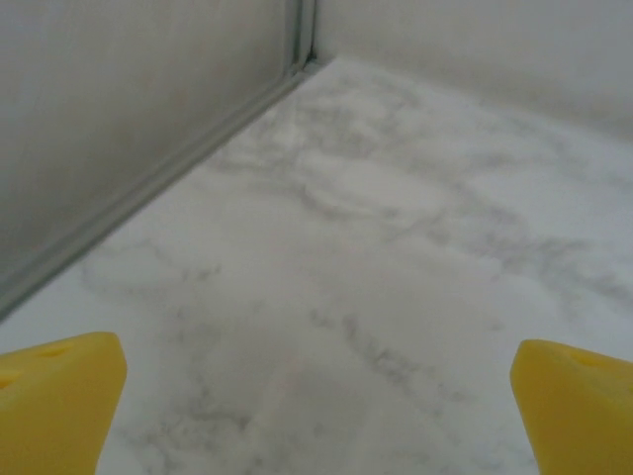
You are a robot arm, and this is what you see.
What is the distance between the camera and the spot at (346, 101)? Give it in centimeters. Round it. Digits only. 40
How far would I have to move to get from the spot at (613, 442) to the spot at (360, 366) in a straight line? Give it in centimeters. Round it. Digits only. 15
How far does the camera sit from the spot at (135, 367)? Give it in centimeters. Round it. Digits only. 20
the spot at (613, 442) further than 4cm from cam yes
